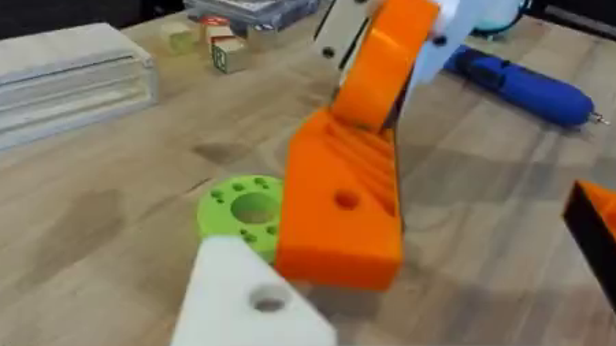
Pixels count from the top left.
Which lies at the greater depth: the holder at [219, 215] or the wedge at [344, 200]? The holder sits farther back.
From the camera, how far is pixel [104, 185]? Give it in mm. I'd estimate 430 millimetres.
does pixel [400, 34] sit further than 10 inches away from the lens no
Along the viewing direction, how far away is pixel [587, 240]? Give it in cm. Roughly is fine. It's about 15 centimetres away.
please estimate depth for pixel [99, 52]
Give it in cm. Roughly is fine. The depth is 51 centimetres.
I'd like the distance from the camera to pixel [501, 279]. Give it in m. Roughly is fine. That's 0.38 metres.
